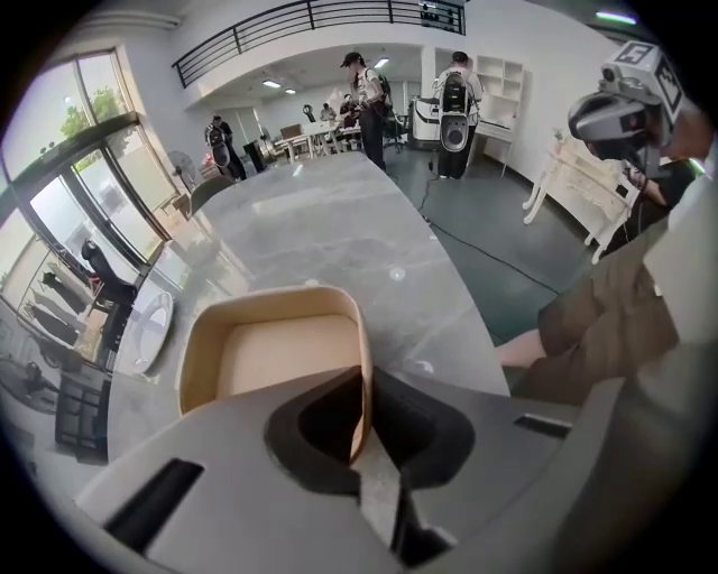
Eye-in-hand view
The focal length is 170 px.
What's the front-to-back distance from the container at pixel (x=282, y=346) to the surface at (x=443, y=281), relative to the camera?
1: 0.029 m
2: 0.070 m
3: 0.019 m
4: 0.045 m
-> 4
Let me know the depth of the surface at (x=227, y=156).
1: 2.103 m
2: 4.521 m
-> 1
Which is the more faraway one, the surface at (x=517, y=333) or the surface at (x=290, y=201)?
1: the surface at (x=290, y=201)
2: the surface at (x=517, y=333)
-> 2
i need the depth for the surface at (x=410, y=313)
1: 0.168 m
2: 0.095 m
3: 0.300 m
-> 1
Estimate depth: the surface at (x=350, y=205).
1: 0.303 m
2: 0.475 m
-> 1
